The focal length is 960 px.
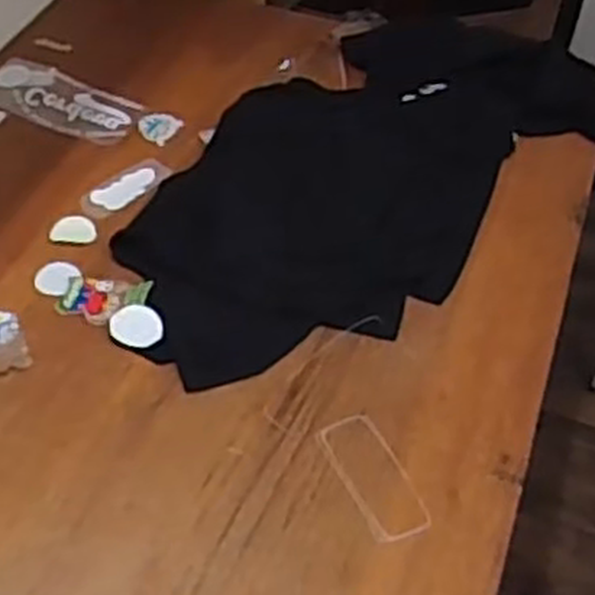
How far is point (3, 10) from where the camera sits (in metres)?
1.500

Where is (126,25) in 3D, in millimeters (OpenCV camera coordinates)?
(-269, -427, 1548)

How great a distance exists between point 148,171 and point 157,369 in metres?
0.350

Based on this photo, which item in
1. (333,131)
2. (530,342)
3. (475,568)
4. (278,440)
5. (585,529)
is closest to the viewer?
(475,568)

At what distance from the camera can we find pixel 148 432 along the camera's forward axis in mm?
1002

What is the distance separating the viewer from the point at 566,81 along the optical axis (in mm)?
1452

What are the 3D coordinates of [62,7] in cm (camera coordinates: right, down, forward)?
(-37.8, -46.5, 158.6)

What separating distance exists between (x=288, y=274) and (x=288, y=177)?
172 mm

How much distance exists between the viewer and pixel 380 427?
1.017 meters

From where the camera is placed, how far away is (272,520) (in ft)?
3.077

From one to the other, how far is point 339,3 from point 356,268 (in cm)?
148.4

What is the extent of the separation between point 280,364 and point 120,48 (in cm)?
67.2

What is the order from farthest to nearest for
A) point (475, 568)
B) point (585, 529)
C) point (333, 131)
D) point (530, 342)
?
1. point (585, 529)
2. point (333, 131)
3. point (530, 342)
4. point (475, 568)

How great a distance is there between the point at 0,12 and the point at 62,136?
28.1cm

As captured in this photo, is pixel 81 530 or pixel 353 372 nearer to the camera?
pixel 81 530

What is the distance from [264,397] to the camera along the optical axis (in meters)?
1.043

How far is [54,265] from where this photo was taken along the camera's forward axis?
117.5 centimetres

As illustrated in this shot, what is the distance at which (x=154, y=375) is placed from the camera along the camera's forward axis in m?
1.056

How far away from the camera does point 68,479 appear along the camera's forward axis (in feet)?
3.139

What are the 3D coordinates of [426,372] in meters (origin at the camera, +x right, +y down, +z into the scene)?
(0.146, 0.086, 1.076)

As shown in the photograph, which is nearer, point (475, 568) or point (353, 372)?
point (475, 568)

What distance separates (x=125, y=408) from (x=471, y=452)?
37.1 centimetres

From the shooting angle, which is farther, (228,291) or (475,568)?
(228,291)
